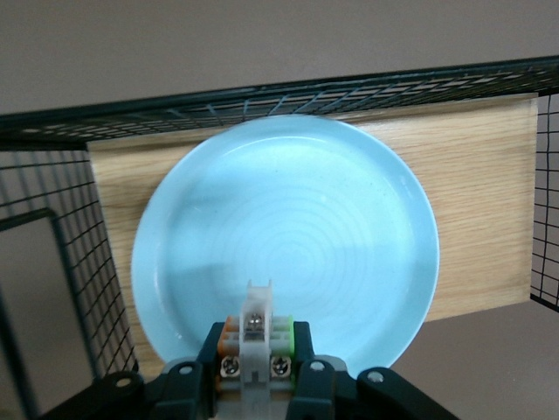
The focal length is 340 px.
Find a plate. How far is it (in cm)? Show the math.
Position in the image: (298, 201)
Edges: (137, 230), (439, 254)
Span in pixels = √((439 − 137)² + (254 − 230)²) = 303 px
Actual span ≈ 18.4 cm
Depth = focal length × actual span ÷ span in pixels = 340 × 18.4 ÷ 303 = 20.6 cm
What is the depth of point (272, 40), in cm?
34.9
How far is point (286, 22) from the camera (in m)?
0.35
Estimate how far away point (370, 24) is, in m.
0.36
